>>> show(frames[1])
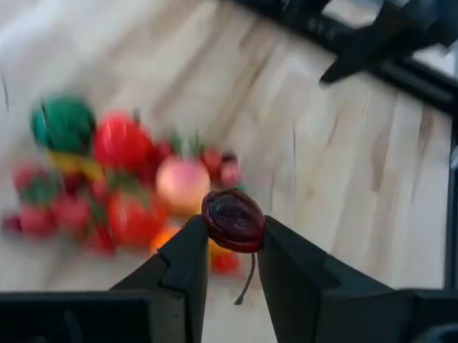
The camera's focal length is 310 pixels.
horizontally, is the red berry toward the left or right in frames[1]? left
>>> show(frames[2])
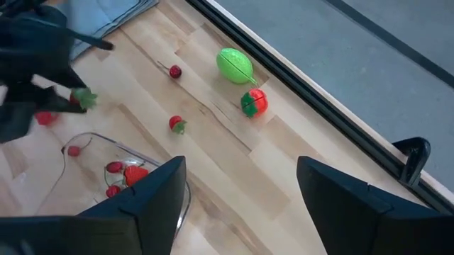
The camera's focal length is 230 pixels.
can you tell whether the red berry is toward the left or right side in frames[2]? left
